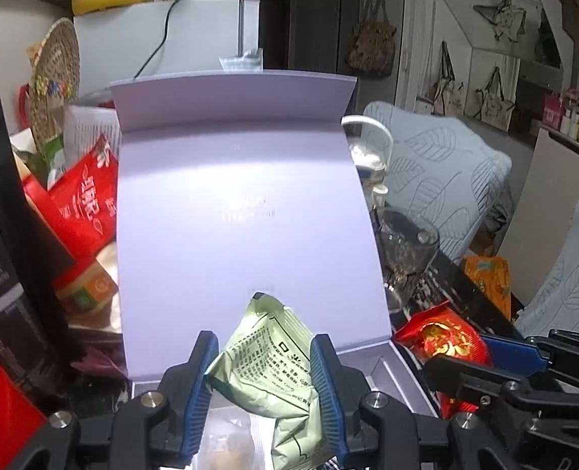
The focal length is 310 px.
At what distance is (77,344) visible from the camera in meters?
0.219

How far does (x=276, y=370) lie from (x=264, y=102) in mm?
244

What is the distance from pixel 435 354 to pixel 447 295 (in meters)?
0.318

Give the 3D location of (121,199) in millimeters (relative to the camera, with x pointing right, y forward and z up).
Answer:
(-140, 233, 32)

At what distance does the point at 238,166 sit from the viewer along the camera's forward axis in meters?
0.268

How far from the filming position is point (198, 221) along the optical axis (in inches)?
9.59

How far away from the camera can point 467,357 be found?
5.10 inches

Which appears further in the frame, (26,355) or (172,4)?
(172,4)

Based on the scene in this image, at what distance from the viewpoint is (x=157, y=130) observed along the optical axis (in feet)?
0.857

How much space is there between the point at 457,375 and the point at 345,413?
0.081m

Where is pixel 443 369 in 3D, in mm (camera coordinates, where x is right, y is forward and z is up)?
(75, 125, -62)

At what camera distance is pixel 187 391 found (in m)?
0.077

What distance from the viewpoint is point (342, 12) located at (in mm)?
2417

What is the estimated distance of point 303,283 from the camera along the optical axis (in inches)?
9.82

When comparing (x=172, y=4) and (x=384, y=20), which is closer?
(x=172, y=4)

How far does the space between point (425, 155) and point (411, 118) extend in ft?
0.421

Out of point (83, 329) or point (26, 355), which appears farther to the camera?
point (83, 329)

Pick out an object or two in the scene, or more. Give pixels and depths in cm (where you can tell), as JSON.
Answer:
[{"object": "clear sachet", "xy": [224, 468]}, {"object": "open white box", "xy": [247, 221], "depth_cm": 25.4}]
